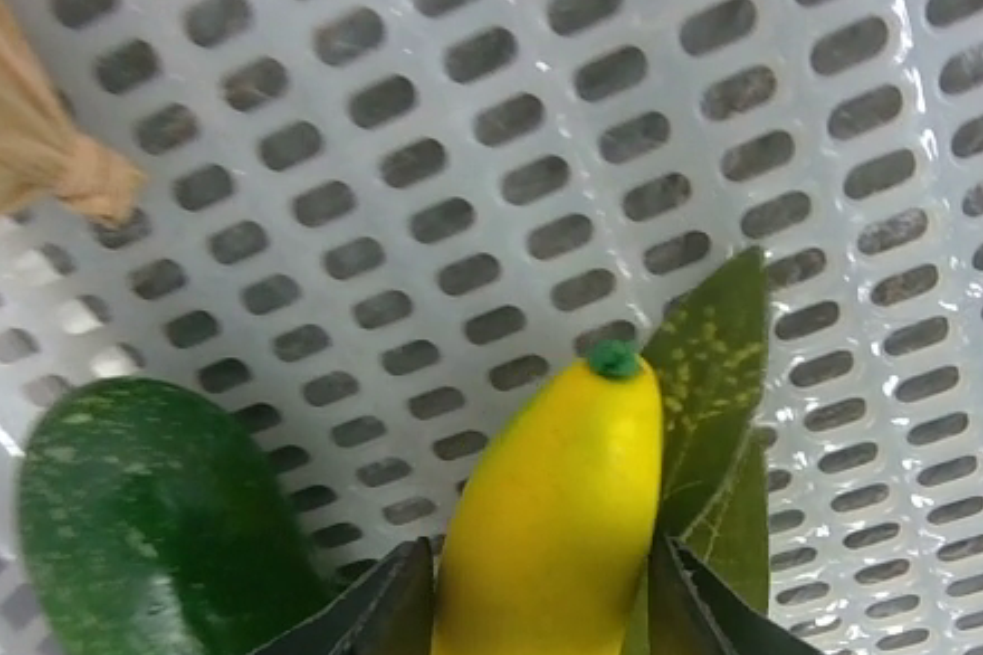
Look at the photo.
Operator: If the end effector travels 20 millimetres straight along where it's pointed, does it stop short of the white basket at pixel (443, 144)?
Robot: yes
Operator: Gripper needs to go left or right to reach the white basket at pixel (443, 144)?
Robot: left
